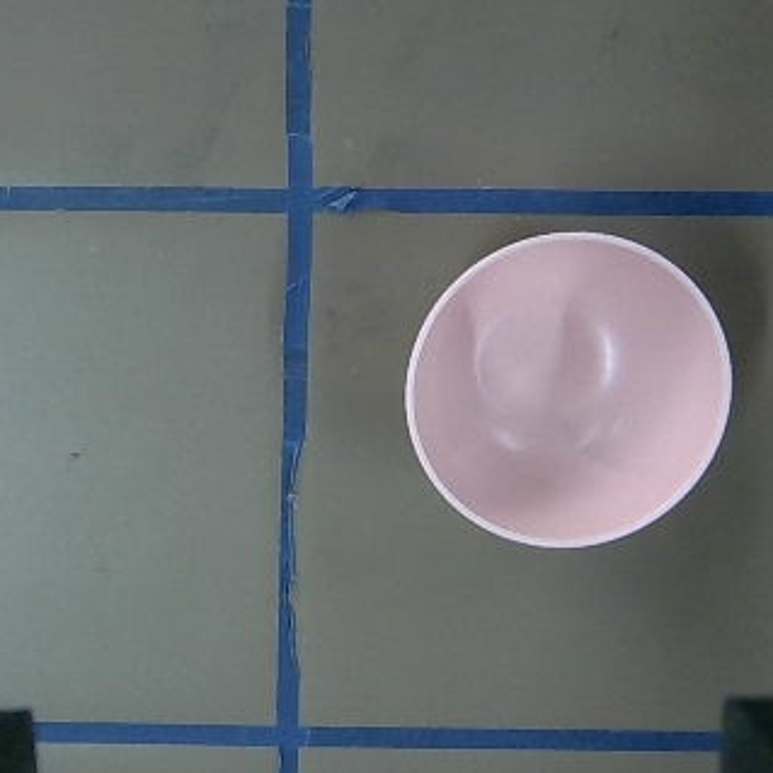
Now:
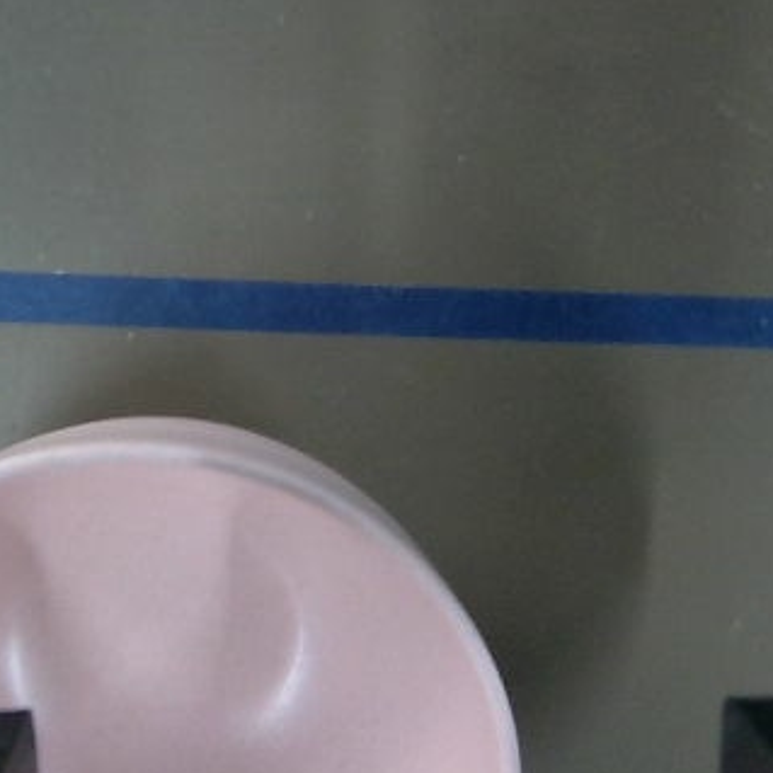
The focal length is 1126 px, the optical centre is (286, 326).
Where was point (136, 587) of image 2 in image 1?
[518, 344]
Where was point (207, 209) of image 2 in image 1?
[557, 156]
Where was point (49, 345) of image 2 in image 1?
[479, 224]
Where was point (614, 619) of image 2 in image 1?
[751, 357]
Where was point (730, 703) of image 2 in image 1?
on the gripper
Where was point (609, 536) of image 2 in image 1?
[747, 313]
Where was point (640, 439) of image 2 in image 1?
[761, 263]
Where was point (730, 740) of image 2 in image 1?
on the gripper
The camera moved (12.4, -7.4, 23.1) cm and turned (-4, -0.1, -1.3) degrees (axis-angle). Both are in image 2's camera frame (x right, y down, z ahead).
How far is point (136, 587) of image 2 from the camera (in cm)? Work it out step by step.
Match in image 1: (518, 344)
Lens distortion: small
Without the rotation = (518, 344) rotated by (4, 0.1, 1.3) degrees = (521, 271)
Parallax in x = 521 - 136 = 385 px
Pixels from centre = 521 - 286 = 235 px
Depth = (focal length × move right - pixels from centre × move ahead) / parallax = (1126 × 12.4 - 235 × 23.1) / 385 = (13962.4 - 5428.5) / 385 = 8533.9 / 385 = 22.2 cm
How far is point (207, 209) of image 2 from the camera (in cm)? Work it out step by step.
Match in image 1: (557, 156)
Lens distortion: small
Without the rotation = (557, 156) rotated by (4, 0.1, 1.3) degrees = (567, 81)
Parallax in x = 567 - 207 = 360 px
Pixels from centre = 567 - 286 = 281 px
Depth = (focal length × move right - pixels from centre × move ahead) / parallax = (1126 × 12.4 - 281 × 23.1) / 360 = (13962.4 - 6491.1) / 360 = 7471.3 / 360 = 20.8 cm
